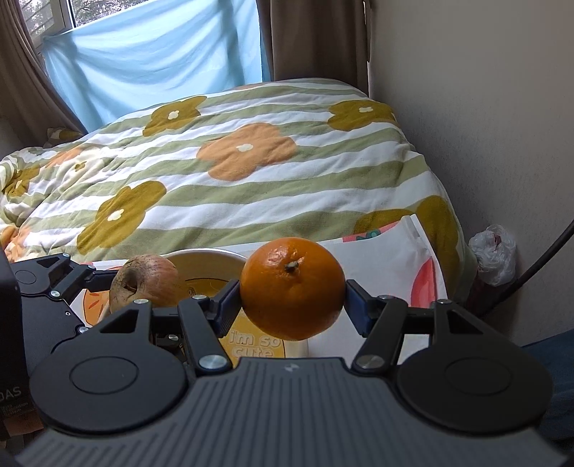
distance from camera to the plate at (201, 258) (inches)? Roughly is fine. roughly 10 in
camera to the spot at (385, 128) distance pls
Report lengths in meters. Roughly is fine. roughly 0.71 m
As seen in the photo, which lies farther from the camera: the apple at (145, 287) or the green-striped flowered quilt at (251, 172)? the green-striped flowered quilt
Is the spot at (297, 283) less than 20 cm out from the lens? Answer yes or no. yes
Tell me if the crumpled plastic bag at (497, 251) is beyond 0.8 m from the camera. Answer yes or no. no
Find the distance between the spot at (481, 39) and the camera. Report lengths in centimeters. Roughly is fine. roughly 42 cm
